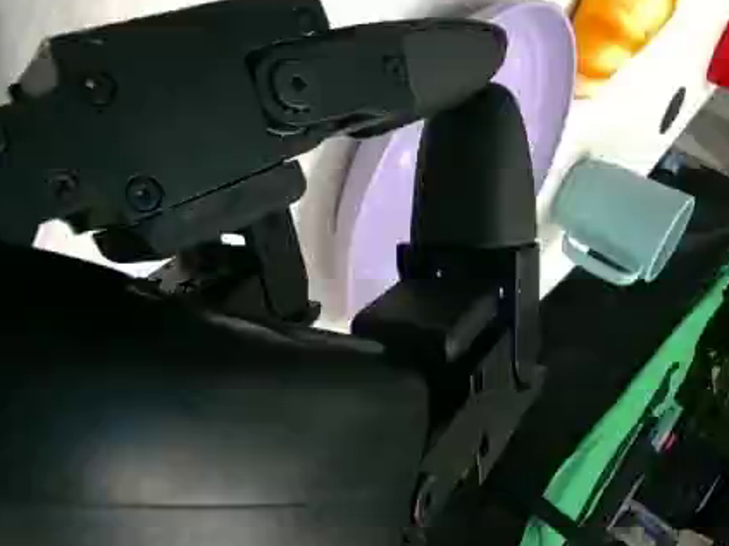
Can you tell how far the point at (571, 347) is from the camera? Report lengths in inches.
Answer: Around 39 inches.
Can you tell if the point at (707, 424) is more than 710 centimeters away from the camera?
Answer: no
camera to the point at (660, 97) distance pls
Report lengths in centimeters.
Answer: Close to 64 centimeters.
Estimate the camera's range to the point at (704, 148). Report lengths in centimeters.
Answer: 201 centimeters, roughly.
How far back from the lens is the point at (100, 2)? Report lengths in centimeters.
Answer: Estimated at 18 centimeters.
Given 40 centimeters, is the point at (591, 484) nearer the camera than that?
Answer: no
